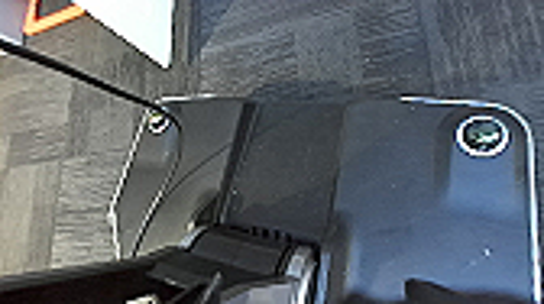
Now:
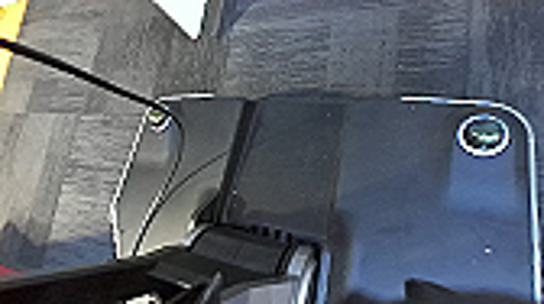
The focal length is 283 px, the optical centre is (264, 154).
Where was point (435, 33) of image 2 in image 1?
[391, 25]
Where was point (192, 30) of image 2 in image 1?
[163, 60]
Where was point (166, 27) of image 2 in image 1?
[137, 61]
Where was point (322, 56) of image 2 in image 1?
[291, 63]
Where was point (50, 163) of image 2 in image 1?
[37, 214]
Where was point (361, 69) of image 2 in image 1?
[329, 68]
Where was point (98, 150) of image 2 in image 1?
[86, 192]
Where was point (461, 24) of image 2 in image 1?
[412, 12]
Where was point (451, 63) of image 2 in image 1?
[411, 48]
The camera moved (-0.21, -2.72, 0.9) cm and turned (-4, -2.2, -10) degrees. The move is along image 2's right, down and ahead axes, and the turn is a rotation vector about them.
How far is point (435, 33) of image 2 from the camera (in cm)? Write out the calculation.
Match in image 1: (391, 25)
Lens distortion: small
Without the rotation = (391, 25) rotated by (4, 2.2, 10) degrees = (432, 24)
Parallax in y = 24 - 33 = -9 px, too small to triangulate
Depth by eye ≈ 67.1 cm
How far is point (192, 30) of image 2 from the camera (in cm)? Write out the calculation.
Match in image 1: (163, 60)
Lens distortion: small
Without the rotation = (163, 60) rotated by (4, 2.2, 10) degrees = (192, 23)
Parallax in y = 23 - 30 = -7 px, too small to triangulate
Depth by eye ≈ 82.7 cm
